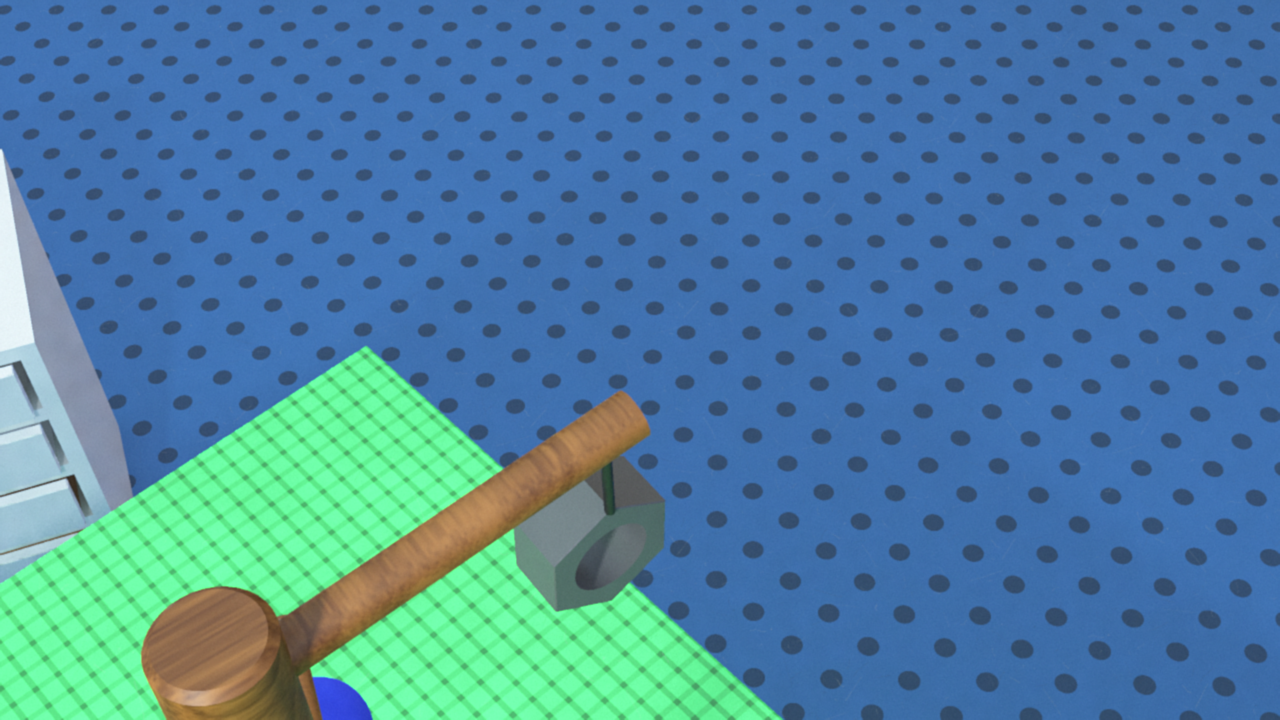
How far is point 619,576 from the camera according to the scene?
40.4 centimetres

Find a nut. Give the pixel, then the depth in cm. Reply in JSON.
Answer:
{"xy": [579, 527], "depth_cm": 38.3}

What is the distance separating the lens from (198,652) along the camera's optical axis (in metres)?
0.320

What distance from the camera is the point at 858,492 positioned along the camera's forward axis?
181.7 centimetres

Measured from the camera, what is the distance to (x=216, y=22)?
2393mm

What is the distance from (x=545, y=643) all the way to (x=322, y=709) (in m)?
0.328

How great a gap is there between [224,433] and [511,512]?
1.612 m

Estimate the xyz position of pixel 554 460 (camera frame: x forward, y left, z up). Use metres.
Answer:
(0.352, 0.018, -0.021)

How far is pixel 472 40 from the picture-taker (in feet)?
7.708

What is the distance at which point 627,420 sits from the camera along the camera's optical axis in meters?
0.357

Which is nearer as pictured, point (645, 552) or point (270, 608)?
point (270, 608)

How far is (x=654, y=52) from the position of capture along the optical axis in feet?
7.613

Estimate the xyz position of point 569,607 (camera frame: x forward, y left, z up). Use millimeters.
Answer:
(398, 17, -59)

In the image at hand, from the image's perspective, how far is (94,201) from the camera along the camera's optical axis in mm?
2156

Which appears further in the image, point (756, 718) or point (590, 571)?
point (756, 718)

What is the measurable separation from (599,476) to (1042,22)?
208.9cm

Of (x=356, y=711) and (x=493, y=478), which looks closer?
(x=493, y=478)

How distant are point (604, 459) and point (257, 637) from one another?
8.1cm
